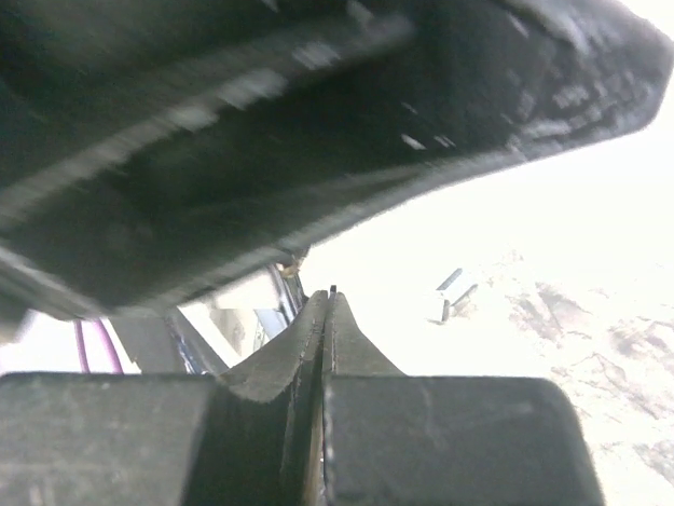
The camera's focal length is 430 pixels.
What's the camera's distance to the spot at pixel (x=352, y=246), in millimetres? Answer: 275 mm
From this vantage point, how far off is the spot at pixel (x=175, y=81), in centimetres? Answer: 4.6 cm
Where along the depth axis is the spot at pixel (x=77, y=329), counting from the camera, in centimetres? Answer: 44.0 cm
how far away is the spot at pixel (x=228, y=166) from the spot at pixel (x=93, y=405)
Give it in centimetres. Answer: 3.4 cm
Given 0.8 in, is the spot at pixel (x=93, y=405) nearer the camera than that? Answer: no
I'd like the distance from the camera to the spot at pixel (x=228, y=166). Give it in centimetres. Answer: 5.7 cm
